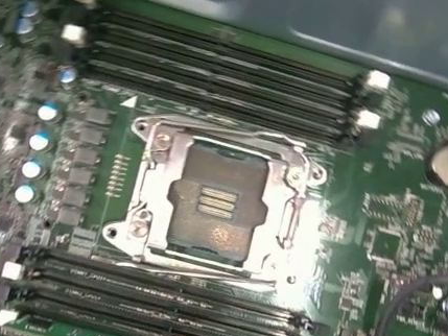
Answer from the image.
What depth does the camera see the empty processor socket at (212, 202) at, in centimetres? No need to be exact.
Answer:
roughly 21 cm
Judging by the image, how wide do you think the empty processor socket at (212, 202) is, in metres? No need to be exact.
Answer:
roughly 0.08 m
